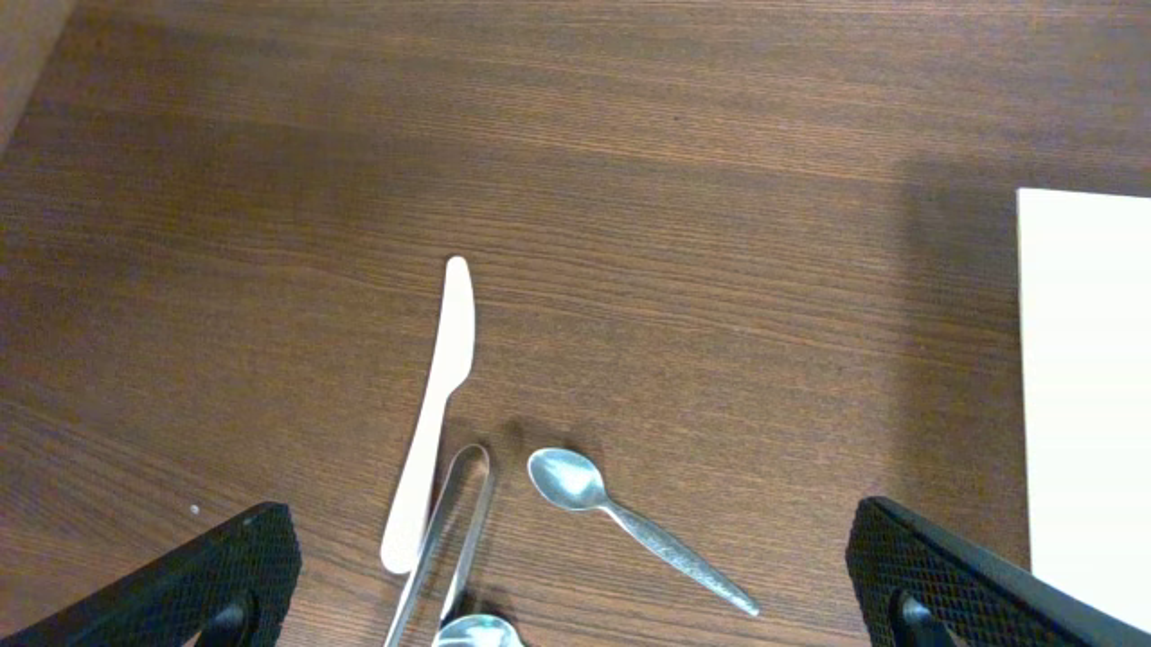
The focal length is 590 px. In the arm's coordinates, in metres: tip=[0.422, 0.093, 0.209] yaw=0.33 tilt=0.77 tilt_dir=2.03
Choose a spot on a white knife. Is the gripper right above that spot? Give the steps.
White knife: pixel (450, 371)
Spot straight below the gripper: (628, 514)
Gap right in the picture ≈ -0.100 m
Gap up in the picture ≈ 0.078 m
Picture right, in the arm's axes = (cos(yaw), sin(yaw)) = (cos(0.33), sin(0.33)) = (0.946, 0.324)
Picture up, in the arm's axes = (-sin(yaw), cos(yaw)) = (-0.324, 0.946)
Move = gap right × picture right + gap up × picture up = -0.100 × (0.946, 0.324) + 0.078 × (-0.324, 0.946) = (-0.120, 0.041) m
New position = tip + move = (0.422, 0.093) + (-0.120, 0.041) = (0.302, 0.134) m
Distance to move = √((-0.120)² + 0.041²) = 0.127 m
Lined up (within 0.02 m)? 0.127 ≥ 0.02, so no
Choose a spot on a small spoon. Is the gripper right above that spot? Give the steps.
Small spoon: pixel (562, 469)
Spot straight below the gripper: (628, 514)
Gap right in the picture ≈ -0.034 m
Gap up in the picture ≈ 0.022 m
Picture right, in the arm's axes = (cos(yaw), sin(yaw)) = (cos(0.33), sin(0.33)) = (0.946, 0.324)
Picture up, in the arm's axes = (-sin(yaw), cos(yaw)) = (-0.324, 0.946)
Move = gap right × picture right + gap up × picture up = -0.034 × (0.946, 0.324) + 0.022 × (-0.324, 0.946) = (-0.039, 0.010) m
New position = tip + move = (0.422, 0.093) + (-0.039, 0.010) = (0.383, 0.103) m
Distance to move = √((-0.039)² + 0.010²) = 0.040 m
Lined up (within 0.02 m)? 0.040 ≥ 0.02, so no
